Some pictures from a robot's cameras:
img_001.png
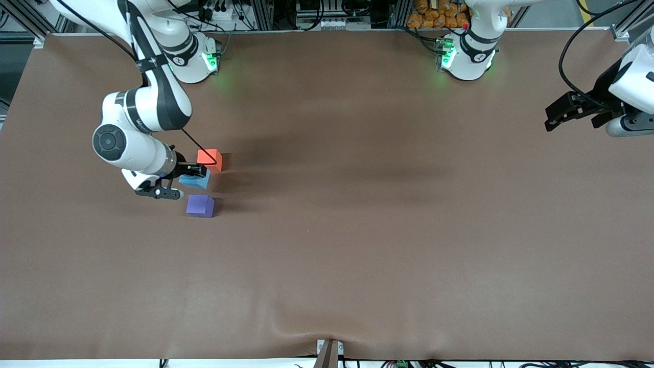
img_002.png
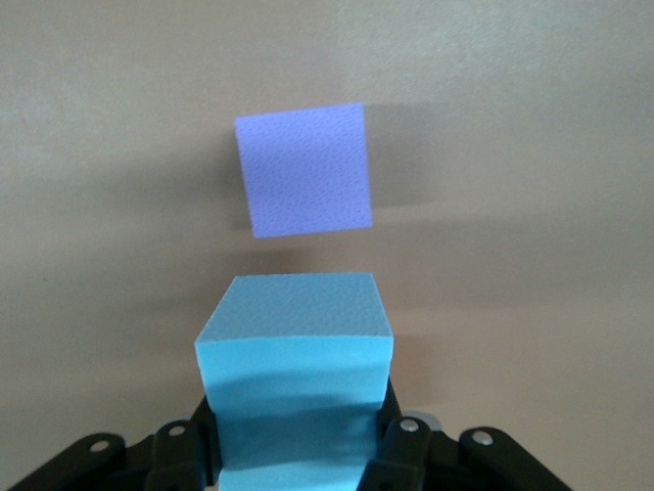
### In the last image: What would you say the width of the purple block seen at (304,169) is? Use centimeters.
around 5.9 centimetres

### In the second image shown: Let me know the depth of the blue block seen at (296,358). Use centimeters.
around 12.1 centimetres

